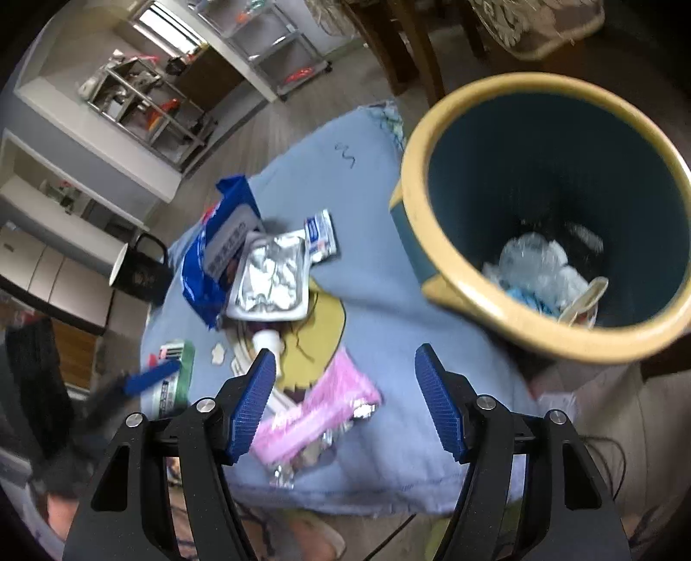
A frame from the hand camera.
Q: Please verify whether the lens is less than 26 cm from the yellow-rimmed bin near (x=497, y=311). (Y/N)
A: Y.
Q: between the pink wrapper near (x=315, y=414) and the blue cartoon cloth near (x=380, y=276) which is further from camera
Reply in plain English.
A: It's the blue cartoon cloth.
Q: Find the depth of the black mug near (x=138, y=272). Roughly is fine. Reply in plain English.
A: Approximately 35 cm.
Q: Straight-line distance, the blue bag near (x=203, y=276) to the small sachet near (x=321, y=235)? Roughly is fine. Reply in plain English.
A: 11 cm
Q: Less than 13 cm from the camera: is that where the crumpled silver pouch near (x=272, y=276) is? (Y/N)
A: N.
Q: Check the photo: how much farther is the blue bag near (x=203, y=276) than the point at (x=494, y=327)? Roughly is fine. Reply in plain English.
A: Estimated 8 cm.
